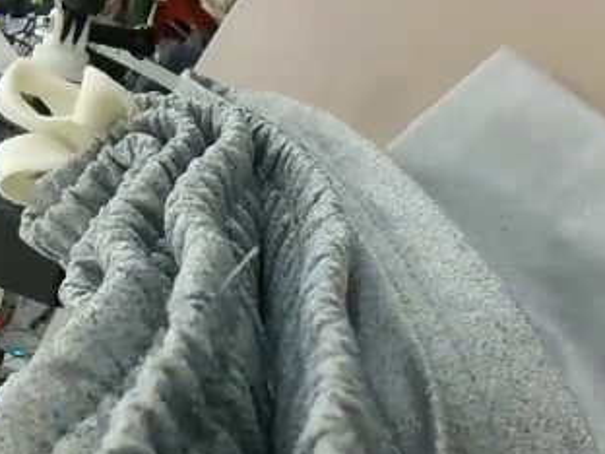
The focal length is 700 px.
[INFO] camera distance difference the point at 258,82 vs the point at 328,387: 46.2 cm
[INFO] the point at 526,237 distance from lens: 26.2 cm
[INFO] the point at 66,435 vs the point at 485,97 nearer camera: the point at 66,435
